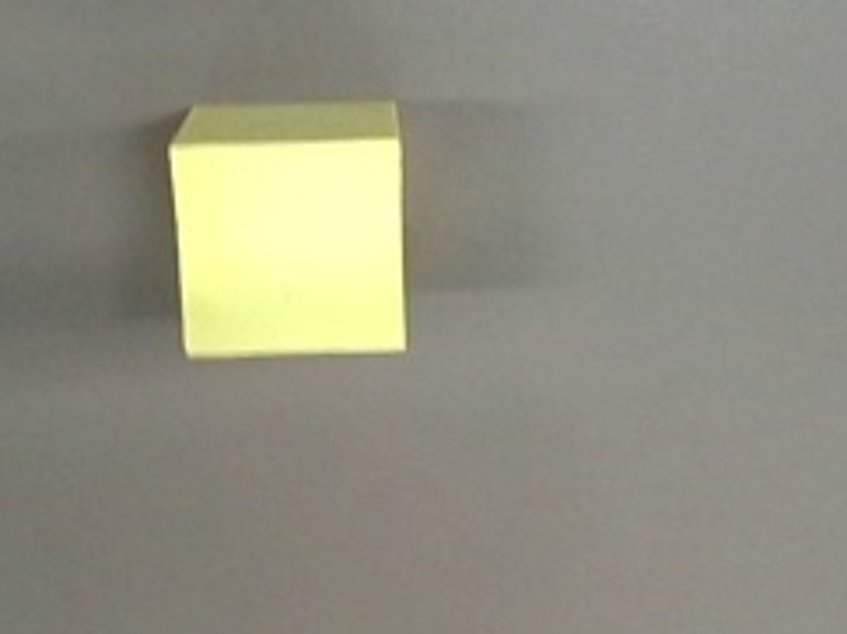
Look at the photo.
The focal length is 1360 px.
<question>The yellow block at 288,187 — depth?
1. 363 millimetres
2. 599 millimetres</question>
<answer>1. 363 millimetres</answer>
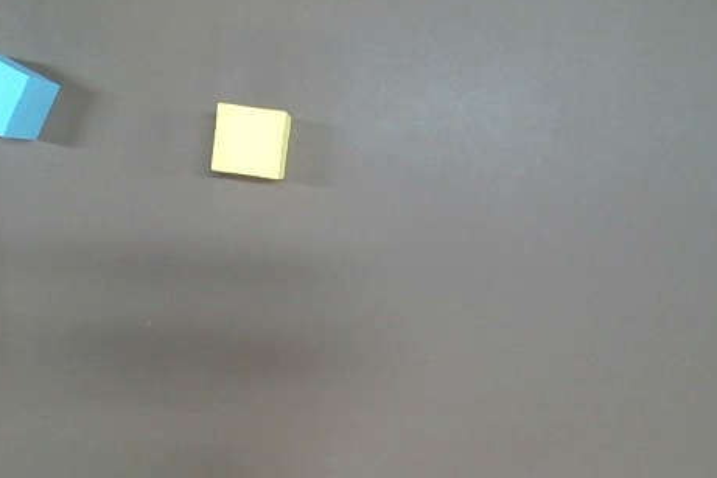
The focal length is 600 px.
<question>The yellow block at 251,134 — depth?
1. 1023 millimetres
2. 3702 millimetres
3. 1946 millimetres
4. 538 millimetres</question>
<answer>4. 538 millimetres</answer>
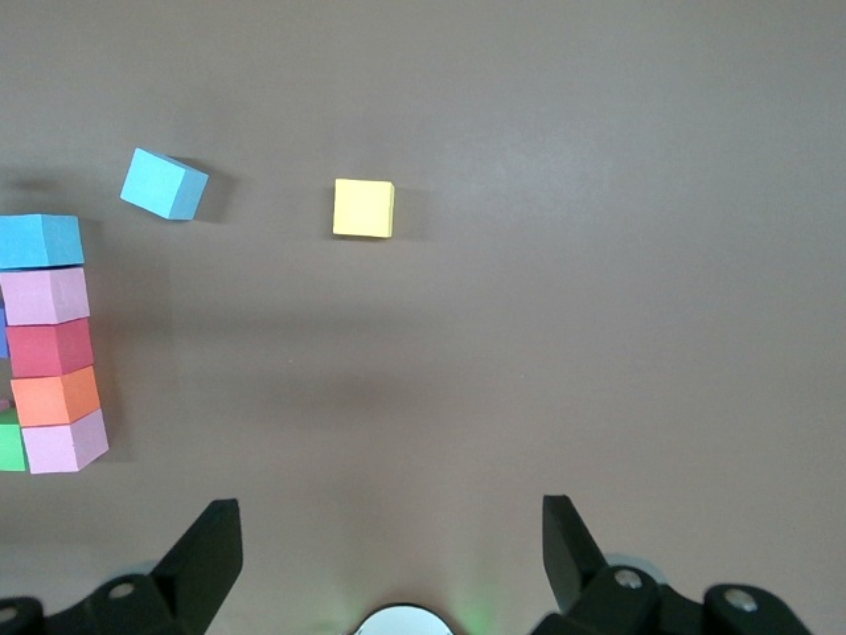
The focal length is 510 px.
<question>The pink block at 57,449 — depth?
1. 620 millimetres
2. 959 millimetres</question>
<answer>1. 620 millimetres</answer>
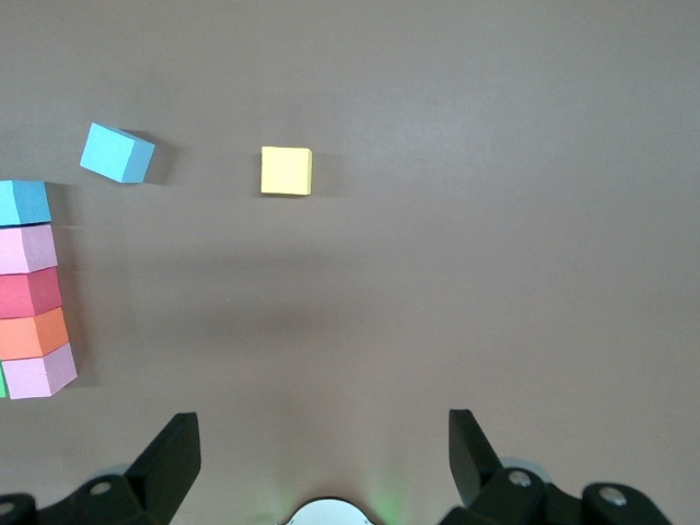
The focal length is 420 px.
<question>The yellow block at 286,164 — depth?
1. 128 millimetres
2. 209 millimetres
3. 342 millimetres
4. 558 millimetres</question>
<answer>4. 558 millimetres</answer>
